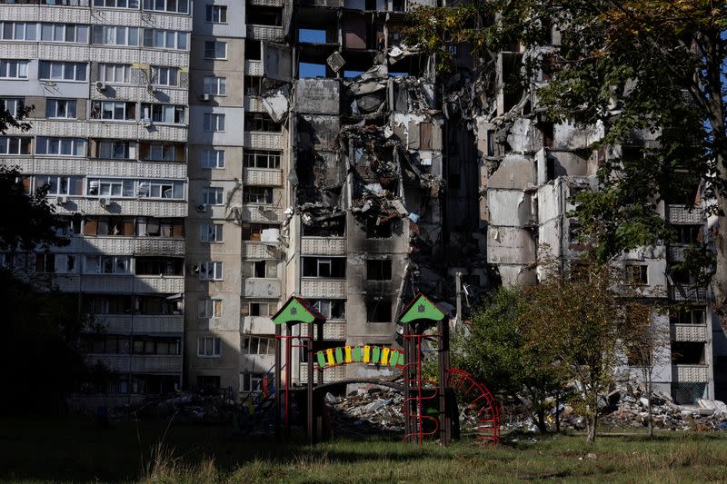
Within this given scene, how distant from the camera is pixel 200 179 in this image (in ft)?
228

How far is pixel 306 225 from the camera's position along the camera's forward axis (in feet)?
214

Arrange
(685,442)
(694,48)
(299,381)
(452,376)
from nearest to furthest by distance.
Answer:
1. (694,48)
2. (685,442)
3. (452,376)
4. (299,381)

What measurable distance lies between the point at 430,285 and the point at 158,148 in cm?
2178

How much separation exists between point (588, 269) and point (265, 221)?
1361 inches

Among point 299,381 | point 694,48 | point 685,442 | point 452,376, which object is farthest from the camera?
point 299,381

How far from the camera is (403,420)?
4975 cm

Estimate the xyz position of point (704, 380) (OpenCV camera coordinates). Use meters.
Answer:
(22.87, 9.32, 63.75)

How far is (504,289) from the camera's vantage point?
193ft

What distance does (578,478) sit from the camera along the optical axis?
815 inches

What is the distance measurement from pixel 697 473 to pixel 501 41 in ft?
33.0

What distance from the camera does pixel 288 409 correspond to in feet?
112

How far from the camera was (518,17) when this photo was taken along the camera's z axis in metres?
20.0

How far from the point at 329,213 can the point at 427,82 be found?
14.2 m

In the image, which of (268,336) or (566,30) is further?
(268,336)

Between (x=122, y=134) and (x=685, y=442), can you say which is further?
(x=122, y=134)

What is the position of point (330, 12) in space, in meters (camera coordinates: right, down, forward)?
(-2.55, -17.69, 73.19)

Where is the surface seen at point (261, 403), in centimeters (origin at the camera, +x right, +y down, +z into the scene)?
(-394, 624, 3669)

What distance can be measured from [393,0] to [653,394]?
119ft

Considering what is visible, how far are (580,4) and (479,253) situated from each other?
53.4 metres

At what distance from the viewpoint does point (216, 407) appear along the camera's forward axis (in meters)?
60.3

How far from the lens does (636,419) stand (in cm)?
5469

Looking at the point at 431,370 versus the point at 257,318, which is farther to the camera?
the point at 257,318
